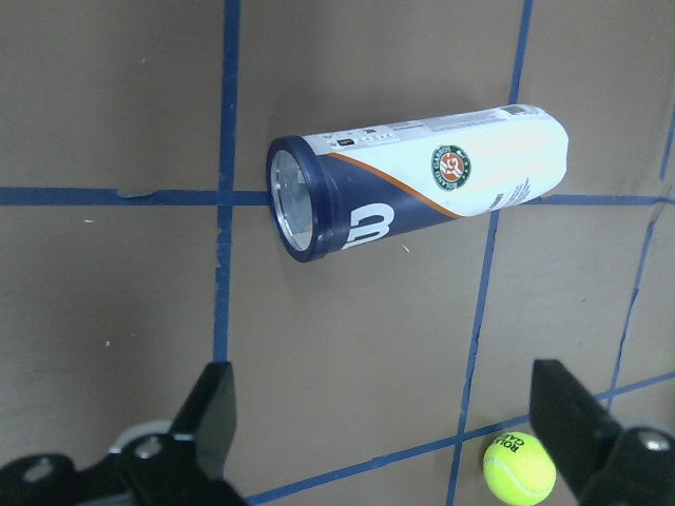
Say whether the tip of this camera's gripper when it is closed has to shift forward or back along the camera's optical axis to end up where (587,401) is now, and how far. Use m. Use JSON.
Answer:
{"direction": "back", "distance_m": 0.041}

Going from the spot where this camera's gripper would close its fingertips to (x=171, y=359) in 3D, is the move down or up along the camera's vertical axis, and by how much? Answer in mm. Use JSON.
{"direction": "down", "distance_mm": 34}

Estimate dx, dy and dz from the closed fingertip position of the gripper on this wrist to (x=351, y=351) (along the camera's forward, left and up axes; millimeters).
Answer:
(239, 7, -42)

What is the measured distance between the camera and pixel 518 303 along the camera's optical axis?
480 millimetres

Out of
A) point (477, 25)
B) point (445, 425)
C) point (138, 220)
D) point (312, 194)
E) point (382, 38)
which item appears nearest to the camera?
point (312, 194)

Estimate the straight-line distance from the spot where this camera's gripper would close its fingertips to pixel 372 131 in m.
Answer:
0.182

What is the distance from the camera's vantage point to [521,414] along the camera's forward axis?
1.728 feet

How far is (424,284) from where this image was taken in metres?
0.418

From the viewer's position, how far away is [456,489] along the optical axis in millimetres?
504

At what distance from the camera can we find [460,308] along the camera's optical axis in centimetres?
44.5

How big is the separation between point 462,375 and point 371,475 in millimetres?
123

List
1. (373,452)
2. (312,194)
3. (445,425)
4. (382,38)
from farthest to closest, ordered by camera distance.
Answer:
(445,425) > (373,452) > (382,38) > (312,194)

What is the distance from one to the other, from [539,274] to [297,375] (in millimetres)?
260

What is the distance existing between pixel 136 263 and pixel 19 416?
11.4cm

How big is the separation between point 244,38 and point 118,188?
4.65 inches

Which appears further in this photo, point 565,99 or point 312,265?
point 565,99

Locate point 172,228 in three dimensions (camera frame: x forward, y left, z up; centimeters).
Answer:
(30.9, 10.9, 1.4)

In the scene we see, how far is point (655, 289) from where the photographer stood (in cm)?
59.3

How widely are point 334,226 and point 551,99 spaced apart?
0.900 ft

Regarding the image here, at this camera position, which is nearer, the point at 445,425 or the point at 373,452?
the point at 373,452

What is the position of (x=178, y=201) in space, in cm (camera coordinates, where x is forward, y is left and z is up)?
(30.7, 10.4, 3.1)

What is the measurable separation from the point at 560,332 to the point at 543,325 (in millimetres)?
31

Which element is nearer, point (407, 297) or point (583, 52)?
point (407, 297)

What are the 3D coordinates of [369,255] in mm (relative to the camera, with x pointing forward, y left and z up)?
(384, -18, -3)

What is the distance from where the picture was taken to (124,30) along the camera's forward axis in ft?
0.892

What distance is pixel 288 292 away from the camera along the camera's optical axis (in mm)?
359

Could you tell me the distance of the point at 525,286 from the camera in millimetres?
480
